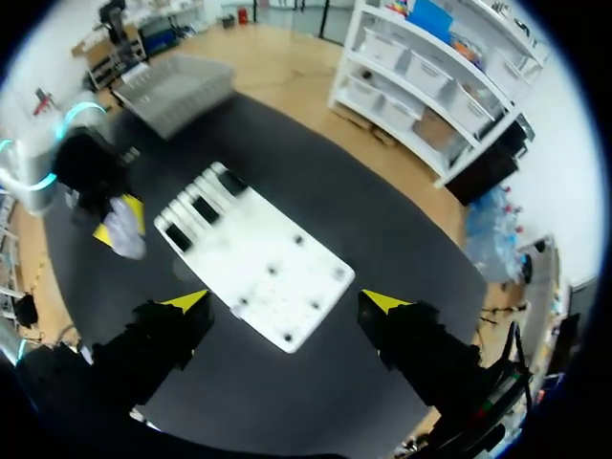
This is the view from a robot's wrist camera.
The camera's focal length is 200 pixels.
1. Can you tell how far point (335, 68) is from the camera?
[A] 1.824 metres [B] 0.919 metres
[A] 1.824 metres
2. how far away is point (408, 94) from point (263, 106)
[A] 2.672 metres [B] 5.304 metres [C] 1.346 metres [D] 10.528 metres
[C] 1.346 metres
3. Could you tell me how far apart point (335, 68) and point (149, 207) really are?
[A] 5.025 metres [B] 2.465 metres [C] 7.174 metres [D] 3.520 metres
[B] 2.465 metres
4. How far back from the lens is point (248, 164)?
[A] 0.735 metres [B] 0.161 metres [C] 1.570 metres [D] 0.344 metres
[D] 0.344 metres
